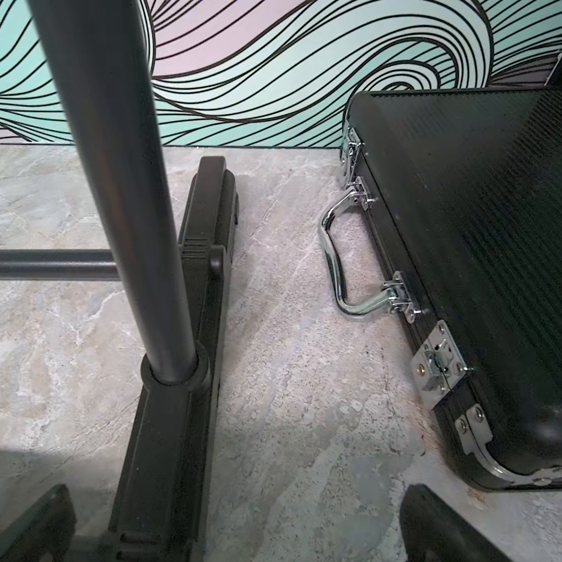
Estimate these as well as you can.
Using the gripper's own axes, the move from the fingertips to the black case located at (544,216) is 18.5 cm to the right, 4.0 cm up and 14.8 cm forward.
